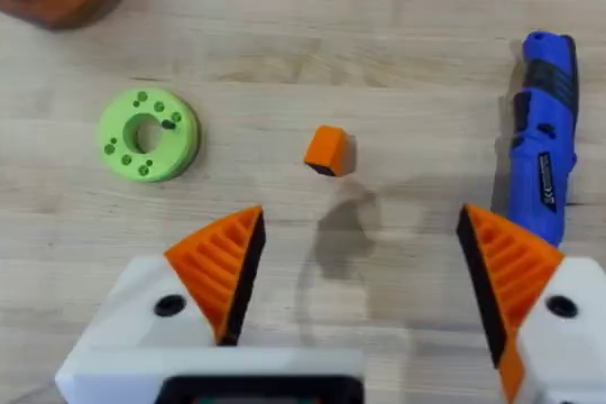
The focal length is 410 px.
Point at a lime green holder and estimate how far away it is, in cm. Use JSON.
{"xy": [143, 104], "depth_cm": 37.9}
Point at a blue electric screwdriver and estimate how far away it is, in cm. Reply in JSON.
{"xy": [547, 100], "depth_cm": 35.0}
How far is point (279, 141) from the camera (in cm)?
39.4
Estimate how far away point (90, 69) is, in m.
0.405
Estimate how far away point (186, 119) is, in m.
0.378
